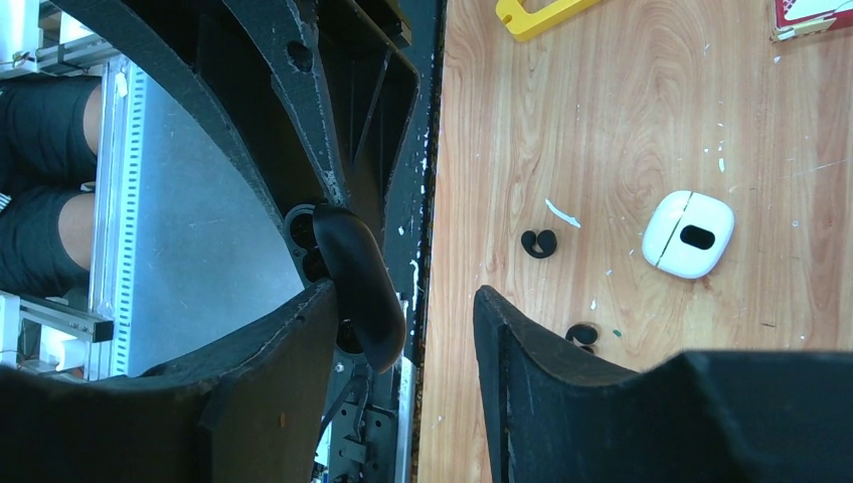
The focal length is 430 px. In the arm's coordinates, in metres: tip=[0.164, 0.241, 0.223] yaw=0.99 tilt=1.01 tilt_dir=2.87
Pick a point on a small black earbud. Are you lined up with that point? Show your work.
Small black earbud: pixel (546, 240)
Going straight down, the gripper lands at: (536, 275)
Offset right in the image ≈ 0.010 m
Offset up in the image ≈ 0.026 m
Image right, in the arm's axes = (cos(yaw), sin(yaw)) = (cos(0.99), sin(0.99)) = (0.549, 0.836)
Image up, in the arm's axes = (-sin(yaw), cos(yaw)) = (-0.836, 0.549)
Move = offset right · image right + offset up · image up = 0.010 · (0.549, 0.836) + 0.026 · (-0.836, 0.549) = (-0.016, 0.023) m
New position = tip + move = (0.164, 0.241) + (-0.016, 0.023) = (0.148, 0.264) m
Distance to move = √((-0.016)² + 0.023²) = 0.028 m
Lined up (within 0.02 m)? 0.028 ≥ 0.02, so no
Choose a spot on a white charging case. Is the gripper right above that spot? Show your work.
White charging case: pixel (691, 225)
Going straight down, the gripper lands at: (536, 275)
Offset right in the image ≈ 0.103 m
Offset up in the image ≈ 0.032 m
Image right, in the arm's axes = (cos(yaw), sin(yaw)) = (cos(0.99), sin(0.99)) = (0.549, 0.836)
Image up, in the arm's axes = (-sin(yaw), cos(yaw)) = (-0.836, 0.549)
Move = offset right · image right + offset up · image up = 0.103 · (0.549, 0.836) + 0.032 · (-0.836, 0.549) = (0.030, 0.104) m
New position = tip + move = (0.164, 0.241) + (0.030, 0.104) = (0.194, 0.345) m
Distance to move = √(0.030² + 0.104²) = 0.108 m
Lined up (within 0.02 m)? 0.108 ≥ 0.02, so no
